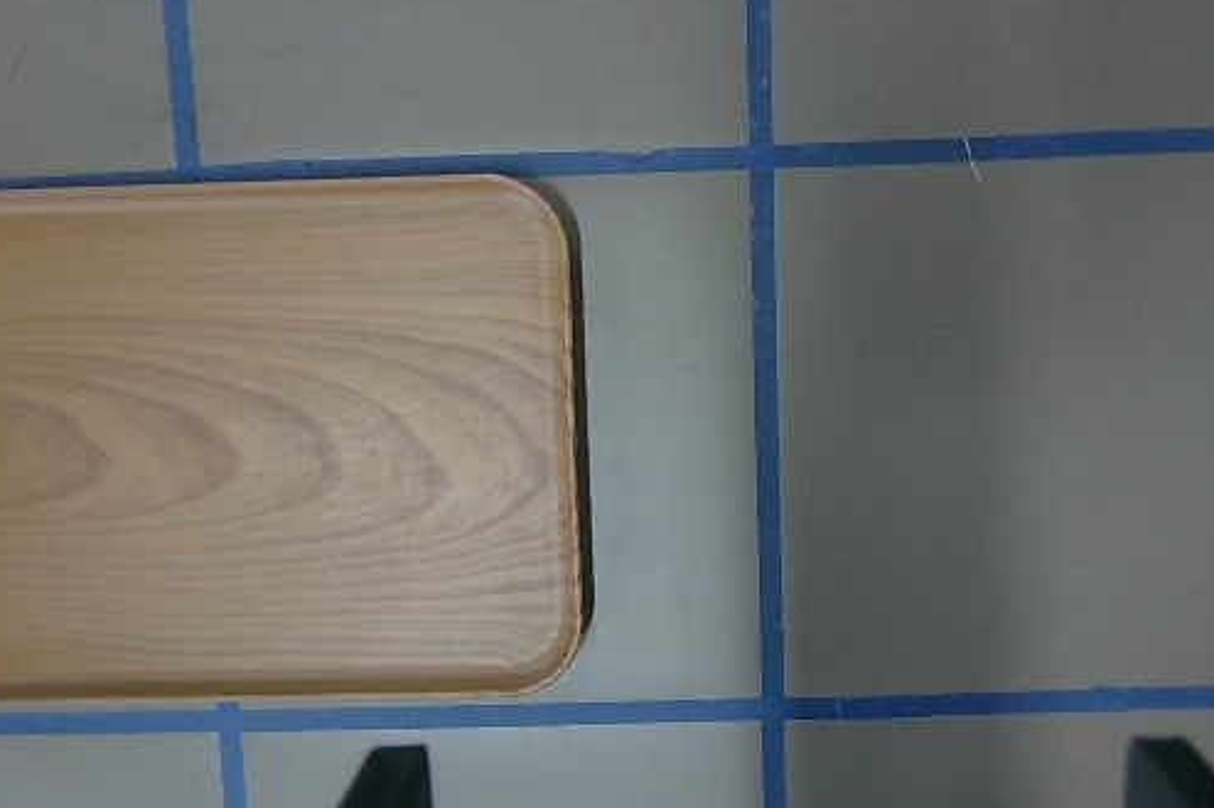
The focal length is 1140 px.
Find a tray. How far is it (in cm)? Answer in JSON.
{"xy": [237, 438], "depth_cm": 49.6}
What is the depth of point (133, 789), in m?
0.514
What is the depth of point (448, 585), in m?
0.500
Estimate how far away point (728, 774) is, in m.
0.507
